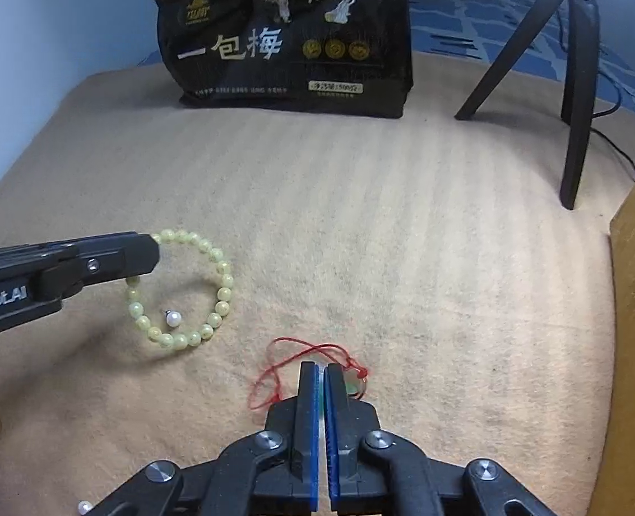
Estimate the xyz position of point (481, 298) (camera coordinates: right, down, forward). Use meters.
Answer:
(0.087, 0.020, 0.167)

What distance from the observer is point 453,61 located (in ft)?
1.086

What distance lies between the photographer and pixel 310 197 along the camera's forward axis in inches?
8.72

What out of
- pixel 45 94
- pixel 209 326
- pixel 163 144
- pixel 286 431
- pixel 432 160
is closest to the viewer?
pixel 286 431

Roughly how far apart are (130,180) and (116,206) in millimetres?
31

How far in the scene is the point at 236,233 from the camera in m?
0.210

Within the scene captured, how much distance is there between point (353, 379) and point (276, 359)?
39 mm

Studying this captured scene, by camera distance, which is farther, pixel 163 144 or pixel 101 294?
pixel 163 144

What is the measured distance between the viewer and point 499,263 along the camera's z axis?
178mm

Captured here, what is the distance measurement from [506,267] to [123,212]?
0.271 m

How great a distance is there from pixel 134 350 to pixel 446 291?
0.571 ft

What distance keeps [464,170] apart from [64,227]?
32.6 centimetres

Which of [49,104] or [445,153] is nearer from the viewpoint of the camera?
[445,153]

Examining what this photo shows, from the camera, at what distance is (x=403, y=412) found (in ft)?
0.453

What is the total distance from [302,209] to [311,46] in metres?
0.151

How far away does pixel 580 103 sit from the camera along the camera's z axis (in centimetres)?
17.0

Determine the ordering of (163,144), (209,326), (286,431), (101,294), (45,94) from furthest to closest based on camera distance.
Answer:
(45,94)
(163,144)
(101,294)
(209,326)
(286,431)

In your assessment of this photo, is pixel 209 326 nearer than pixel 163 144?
Yes

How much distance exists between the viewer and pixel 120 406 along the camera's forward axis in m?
0.150

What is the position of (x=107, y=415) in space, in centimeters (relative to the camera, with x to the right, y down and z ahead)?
(-11.4, 8.4, 14.7)

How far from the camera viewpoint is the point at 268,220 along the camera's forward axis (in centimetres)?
21.4

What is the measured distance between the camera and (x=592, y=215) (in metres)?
0.193

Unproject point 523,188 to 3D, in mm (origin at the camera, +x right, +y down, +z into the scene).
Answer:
(146, -52, 211)
